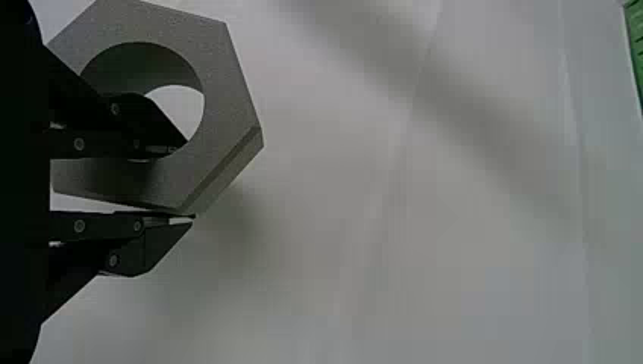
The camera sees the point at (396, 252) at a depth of 283 mm.
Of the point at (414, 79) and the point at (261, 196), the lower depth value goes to the point at (261, 196).
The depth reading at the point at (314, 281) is 245 mm.
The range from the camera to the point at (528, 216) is 369 mm.
